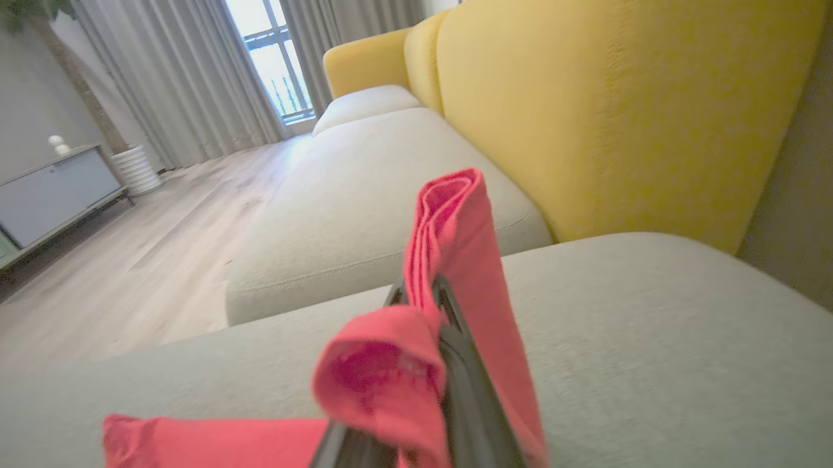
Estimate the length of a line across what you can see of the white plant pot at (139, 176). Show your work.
True span ≈ 33.9 cm
Edge pixels: (127, 151), (147, 191)
Apparent span = √((147 − 127)² + (191 − 151)²) = 45 px
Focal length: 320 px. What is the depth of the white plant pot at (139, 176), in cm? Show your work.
Depth = focal length × true span / apparent span = 320 × 33.9 / 45 = 241.1 cm
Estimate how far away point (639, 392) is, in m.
0.209
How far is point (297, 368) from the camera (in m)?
0.285
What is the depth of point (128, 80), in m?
2.829
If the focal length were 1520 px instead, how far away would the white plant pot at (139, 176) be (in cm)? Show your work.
Depth = focal length × true span / apparent span = 1520 × 33.9 / 45 = 1145.1 cm
